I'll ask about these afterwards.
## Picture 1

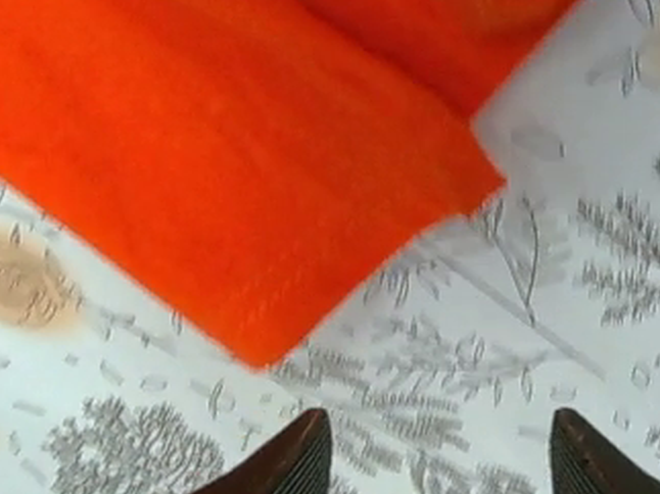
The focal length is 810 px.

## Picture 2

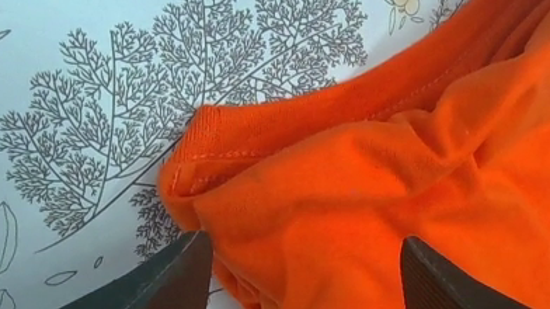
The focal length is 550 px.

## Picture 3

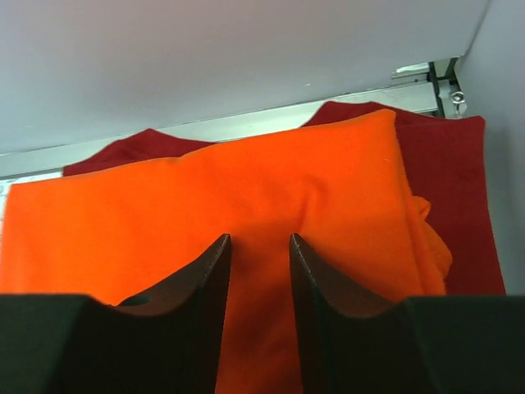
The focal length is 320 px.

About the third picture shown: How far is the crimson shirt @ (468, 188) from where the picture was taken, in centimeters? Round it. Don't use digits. sixteen centimetres
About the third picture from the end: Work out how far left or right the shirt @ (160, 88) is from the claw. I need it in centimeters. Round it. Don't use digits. left by six centimetres
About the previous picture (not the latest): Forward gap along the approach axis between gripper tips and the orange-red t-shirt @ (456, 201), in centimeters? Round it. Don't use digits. four centimetres
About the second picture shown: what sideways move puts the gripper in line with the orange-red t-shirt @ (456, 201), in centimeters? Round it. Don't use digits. right by six centimetres
